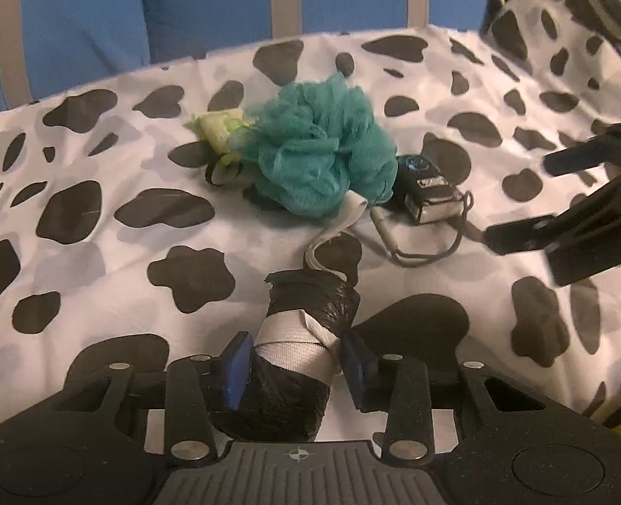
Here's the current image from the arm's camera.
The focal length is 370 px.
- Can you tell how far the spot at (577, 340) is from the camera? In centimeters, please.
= 24.3
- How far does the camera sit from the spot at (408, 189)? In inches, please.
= 11.9
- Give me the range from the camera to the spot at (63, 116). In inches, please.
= 14.6
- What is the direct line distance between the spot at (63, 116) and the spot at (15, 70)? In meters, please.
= 0.107
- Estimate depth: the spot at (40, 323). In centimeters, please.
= 20.9
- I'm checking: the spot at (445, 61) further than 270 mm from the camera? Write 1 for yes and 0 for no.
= 1
